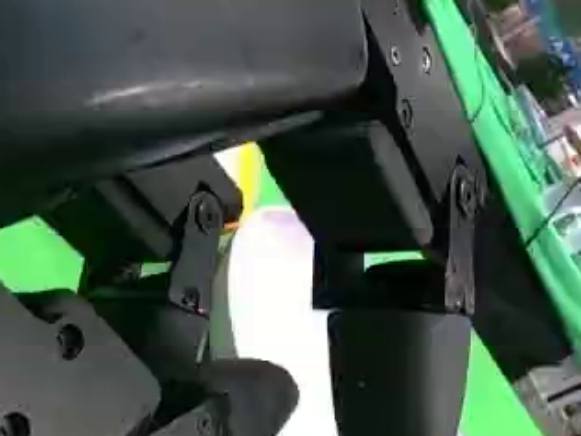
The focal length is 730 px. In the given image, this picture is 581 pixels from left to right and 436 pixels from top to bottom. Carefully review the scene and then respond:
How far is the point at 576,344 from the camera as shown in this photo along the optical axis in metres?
1.00

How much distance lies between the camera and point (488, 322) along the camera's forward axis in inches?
40.36

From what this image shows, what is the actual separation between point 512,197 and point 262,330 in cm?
72.7

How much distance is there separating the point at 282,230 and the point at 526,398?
2.727 feet

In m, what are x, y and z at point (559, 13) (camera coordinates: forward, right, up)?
(1.646, 0.617, 0.471)

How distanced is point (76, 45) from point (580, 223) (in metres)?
1.03

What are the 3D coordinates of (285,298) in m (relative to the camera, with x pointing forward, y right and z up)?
(0.336, -0.002, -0.038)

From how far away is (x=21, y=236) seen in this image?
0.22 meters

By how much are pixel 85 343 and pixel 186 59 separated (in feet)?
0.13

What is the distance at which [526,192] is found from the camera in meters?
0.96

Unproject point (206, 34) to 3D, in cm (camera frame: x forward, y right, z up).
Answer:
(7.6, -0.8, 1.8)

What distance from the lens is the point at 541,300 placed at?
1.00 metres

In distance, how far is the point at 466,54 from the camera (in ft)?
3.15

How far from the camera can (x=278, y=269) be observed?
1.124ft

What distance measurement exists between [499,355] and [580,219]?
9.14 inches

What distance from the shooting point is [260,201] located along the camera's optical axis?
38.9 centimetres

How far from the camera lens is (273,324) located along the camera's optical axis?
31.3cm
